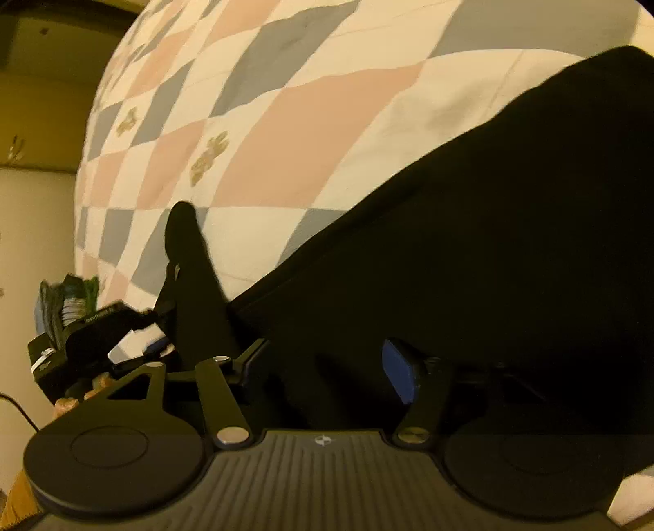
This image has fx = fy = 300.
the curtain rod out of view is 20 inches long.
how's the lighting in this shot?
dim, warm indoor light
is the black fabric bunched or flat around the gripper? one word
bunched
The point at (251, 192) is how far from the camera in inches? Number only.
9.6
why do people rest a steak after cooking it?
so it keeps its juices
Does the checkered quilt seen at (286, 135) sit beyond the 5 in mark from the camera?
Yes
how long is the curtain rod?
the curtain rod is 20 inches long.
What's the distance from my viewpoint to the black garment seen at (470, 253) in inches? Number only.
4.9
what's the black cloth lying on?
a diamond-patterned bedspread
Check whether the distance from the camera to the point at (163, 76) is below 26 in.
Yes
